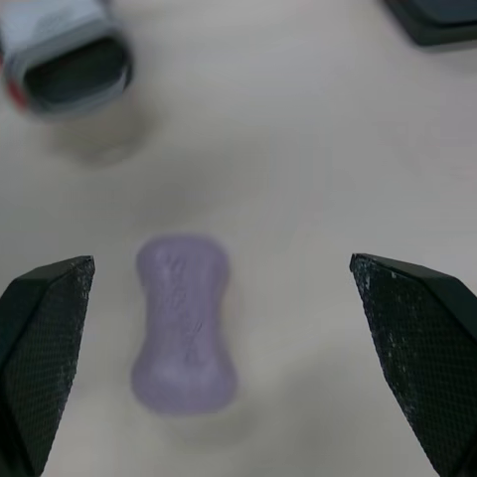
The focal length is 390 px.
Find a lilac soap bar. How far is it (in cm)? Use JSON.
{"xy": [184, 375], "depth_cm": 16.2}
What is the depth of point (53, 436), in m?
0.074
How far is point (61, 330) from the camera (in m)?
0.079
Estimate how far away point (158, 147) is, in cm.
25.6
